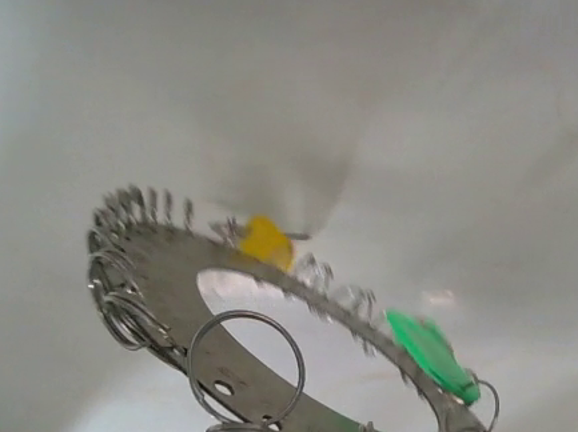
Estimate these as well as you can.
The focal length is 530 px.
Estimate the yellow tag seen at (267, 243)'s real width, not how big it looks in the image.

2.6 centimetres

Let me know the depth of the yellow tag seen at (267, 243).

26.6 centimetres

